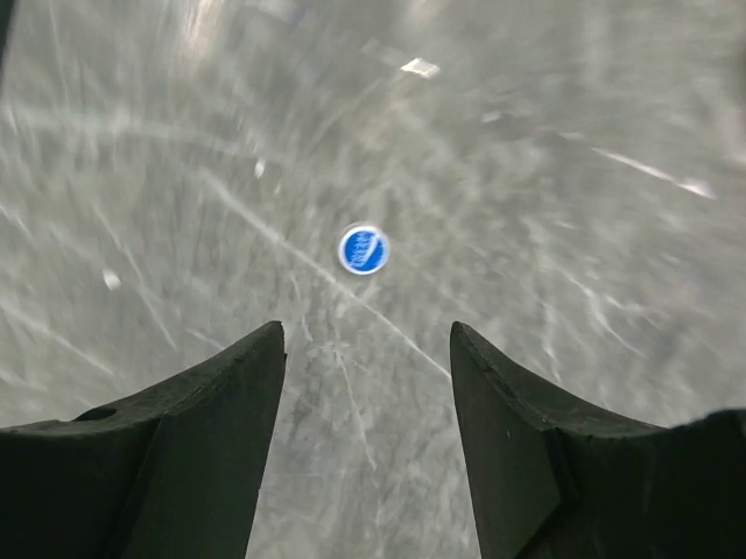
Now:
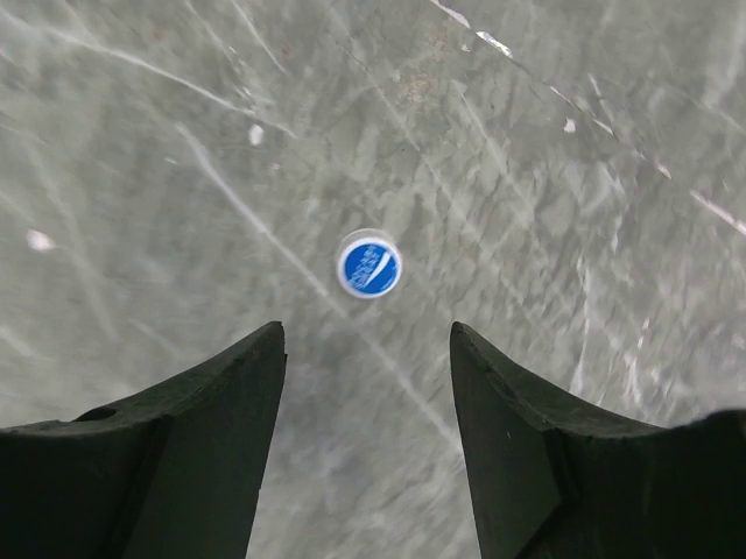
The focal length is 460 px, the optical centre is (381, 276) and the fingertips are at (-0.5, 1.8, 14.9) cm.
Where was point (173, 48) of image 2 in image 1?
[191, 115]
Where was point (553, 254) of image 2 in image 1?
[502, 216]
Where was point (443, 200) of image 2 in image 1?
[409, 190]
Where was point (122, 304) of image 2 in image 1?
[179, 318]
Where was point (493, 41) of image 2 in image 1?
[419, 68]
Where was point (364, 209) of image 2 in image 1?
[350, 208]
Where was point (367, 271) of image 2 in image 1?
[362, 252]
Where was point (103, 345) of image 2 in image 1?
[167, 355]
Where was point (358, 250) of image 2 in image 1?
[352, 238]
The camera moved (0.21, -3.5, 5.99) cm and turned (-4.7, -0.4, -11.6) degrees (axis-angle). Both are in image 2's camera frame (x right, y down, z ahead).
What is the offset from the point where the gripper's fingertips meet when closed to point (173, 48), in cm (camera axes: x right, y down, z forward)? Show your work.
Match in image 1: (191, 115)
Lens distortion: small
With the camera's turn undone = (191, 115) rotated by (4.7, 0.4, 11.6) degrees = (229, 36)
Parallax in x = 229 - 173 = 56 px
Pixels from centre = 229 - 381 = -152 px
Depth = (focal length * move right - pixels from centre * move ahead) / parallax = (460 * 0.21 - (-152) * 5.99) / 56 = (96.6 - (-910.48)) / 56 = 1007.08 / 56 = 18.0 cm
Right of the camera ~ -8.3 cm
Down from the camera ~ -9.1 cm
Offset = (right, down, depth) - fingertips = (-8.3, -9.1, 18.0) - (-0.5, 1.8, 14.9) = (-7.8, -10.9, 3.1) cm
Would closing now pinch that exact spot? no
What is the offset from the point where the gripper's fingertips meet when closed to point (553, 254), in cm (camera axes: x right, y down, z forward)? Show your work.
Match in image 1: (502, 216)
Lens distortion: small
With the camera's turn undone = (502, 216) rotated by (4.7, 0.4, 11.6) degrees = (520, 204)
Parallax in y = 204 - 254 = -50 px
Pixels from centre = 204 - 276 = -72 px
Depth = (focal length * move down - pixels from centre * move ahead) / parallax = (460 * (-3.5) - (-72) * 5.99) / (-50) = (-1610 - (-431.28)) / (-50) = -1178.72 / (-50) = 23.6 cm
Right of the camera = (x - centre x) * depth / focal length = (553 - 381) * 23.6 / 460 = 8.8 cm
Down from the camera = (y - centre y) * depth / focal length = (254 - 276) * 23.6 / 460 = -1.1 cm
Offset = (right, down, depth) - fingertips = (8.8, -1.1, 23.6) - (-0.5, 1.8, 14.9) = (9.3, -2.9, 8.7) cm
Would closing now pinch that exact spot? no
